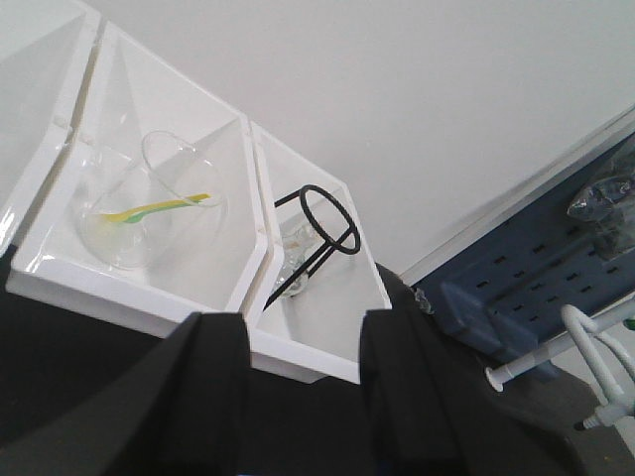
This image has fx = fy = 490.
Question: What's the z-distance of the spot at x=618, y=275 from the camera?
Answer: About 0.910 m.

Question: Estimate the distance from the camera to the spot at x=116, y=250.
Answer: Somewhere near 0.402 m.

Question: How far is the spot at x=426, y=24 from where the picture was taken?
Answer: Roughly 0.537 m from the viewpoint.

